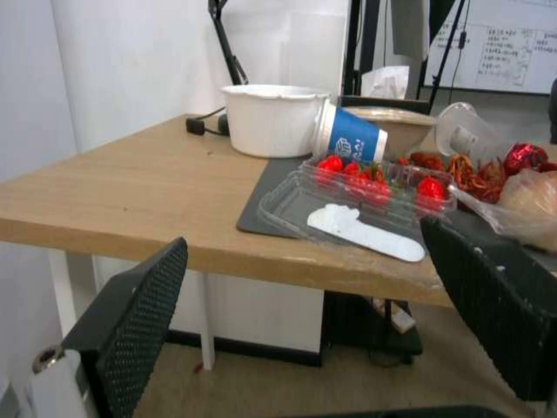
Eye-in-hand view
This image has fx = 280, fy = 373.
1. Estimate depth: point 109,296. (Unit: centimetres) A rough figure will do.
8
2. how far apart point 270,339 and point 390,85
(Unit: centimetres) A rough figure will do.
81
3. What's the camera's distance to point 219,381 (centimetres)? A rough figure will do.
106
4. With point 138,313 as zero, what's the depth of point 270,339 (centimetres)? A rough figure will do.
105
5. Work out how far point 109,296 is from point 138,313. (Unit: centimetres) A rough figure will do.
1
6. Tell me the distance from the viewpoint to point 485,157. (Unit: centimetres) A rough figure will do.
49
